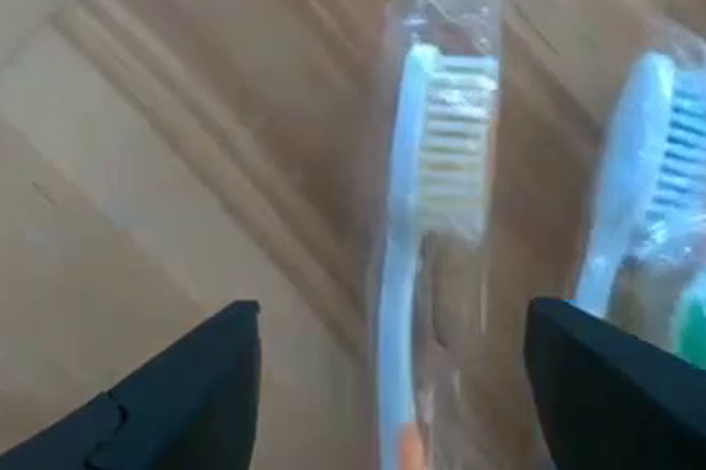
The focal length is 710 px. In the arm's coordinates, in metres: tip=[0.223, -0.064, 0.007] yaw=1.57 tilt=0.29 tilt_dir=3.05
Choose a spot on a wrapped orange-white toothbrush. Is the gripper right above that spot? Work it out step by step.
Wrapped orange-white toothbrush: pixel (416, 248)
Spot straight below the gripper: (396, 301)
Offset right in the picture ≈ 0.003 m
Offset up in the picture ≈ 0.010 m
Picture right, in the arm's axes = (cos(yaw), sin(yaw)) = (cos(1.57), sin(1.57)) = (0.001, 1.000)
Picture up, in the arm's axes = (-sin(yaw), cos(yaw)) = (-1.000, 0.001)
Move = offset right · picture right + offset up · picture up = 0.003 · (0.001, 1.000) + 0.010 · (-1.000, 0.001) = (-0.010, 0.003) m
Goal = tip + move = (0.223, -0.064) + (-0.010, 0.003) = (0.213, -0.061) m
Length of the move = √((-0.010)² + 0.003²) = 0.010 m
Lined up (within 0.02 m)? 0.010 < 0.02, so yes
